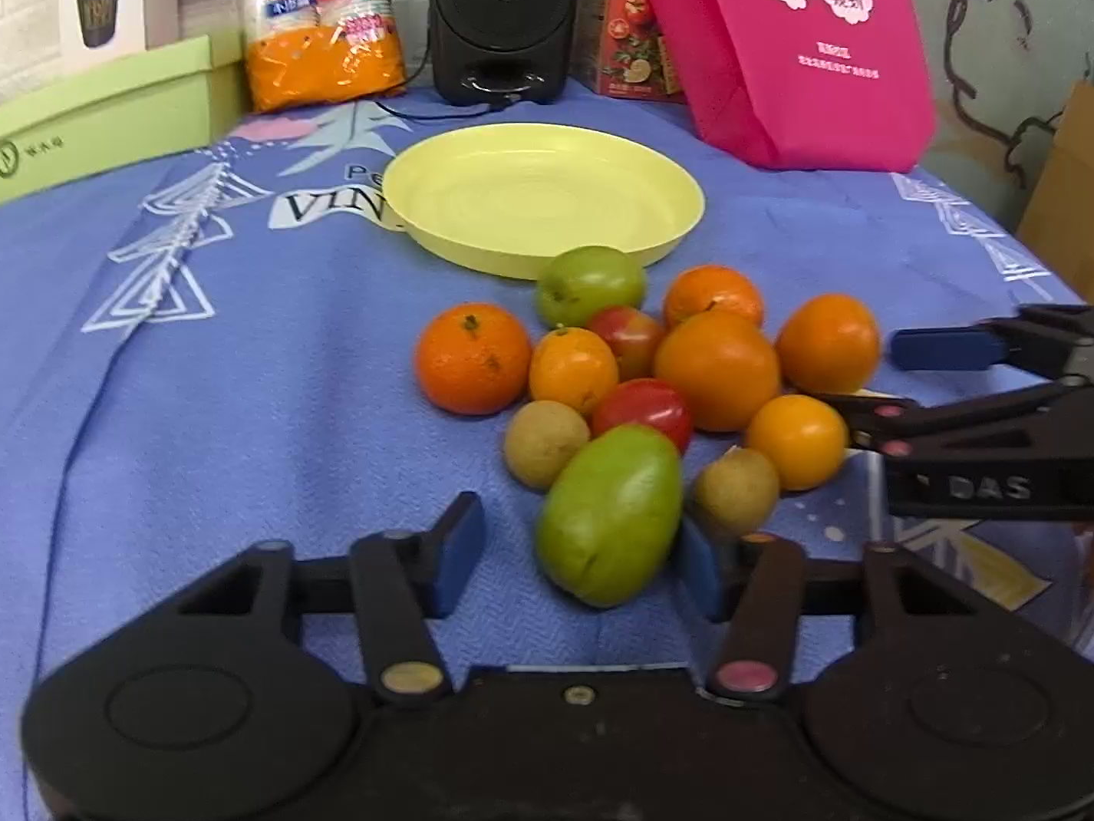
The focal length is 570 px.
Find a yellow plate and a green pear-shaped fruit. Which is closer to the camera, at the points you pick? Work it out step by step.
Yellow plate: pixel (498, 199), depth ≈ 32.0 cm
Green pear-shaped fruit: pixel (608, 522), depth ≈ 13.0 cm
Comparison: 13.0 < 32.0
Closer: green pear-shaped fruit
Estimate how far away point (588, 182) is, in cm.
35.1
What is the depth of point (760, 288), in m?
0.283
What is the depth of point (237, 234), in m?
0.263
